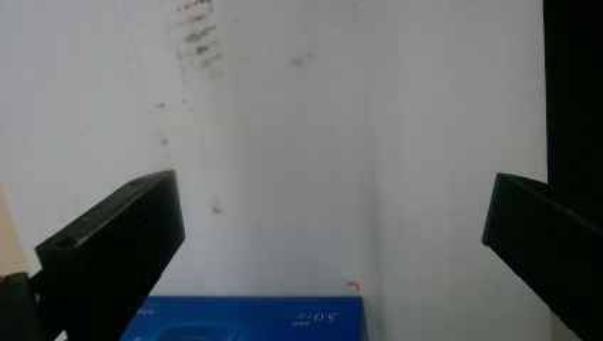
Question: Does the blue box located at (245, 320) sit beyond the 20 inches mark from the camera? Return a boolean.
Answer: False

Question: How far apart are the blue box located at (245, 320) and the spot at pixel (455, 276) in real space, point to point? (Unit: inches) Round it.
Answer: About 7 inches.

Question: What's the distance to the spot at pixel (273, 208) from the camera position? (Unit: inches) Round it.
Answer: About 10 inches.

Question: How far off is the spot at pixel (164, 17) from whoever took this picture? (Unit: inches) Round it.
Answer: About 10 inches.

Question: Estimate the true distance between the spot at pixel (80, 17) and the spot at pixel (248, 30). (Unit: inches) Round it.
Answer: About 6 inches.

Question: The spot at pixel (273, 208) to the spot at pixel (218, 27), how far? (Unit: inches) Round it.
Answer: About 6 inches.

